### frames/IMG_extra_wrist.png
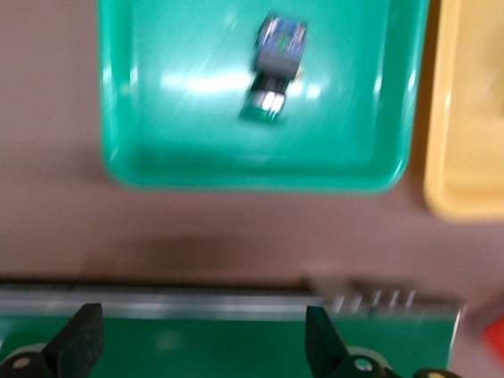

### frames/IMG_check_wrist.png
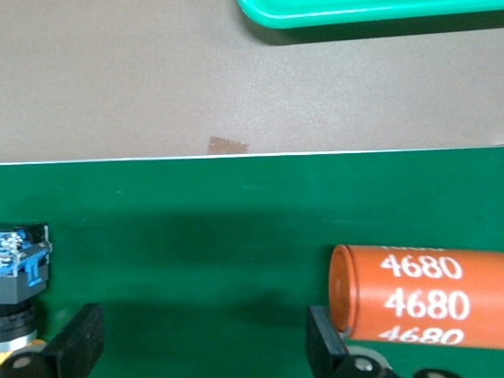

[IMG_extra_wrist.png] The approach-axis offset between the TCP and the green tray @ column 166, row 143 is 14.3 centimeters.
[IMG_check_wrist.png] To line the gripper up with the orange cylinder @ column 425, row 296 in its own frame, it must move 1.3 centimeters up.
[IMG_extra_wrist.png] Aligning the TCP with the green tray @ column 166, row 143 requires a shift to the left.
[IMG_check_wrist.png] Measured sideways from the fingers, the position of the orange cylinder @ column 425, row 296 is 9.7 centimeters right.
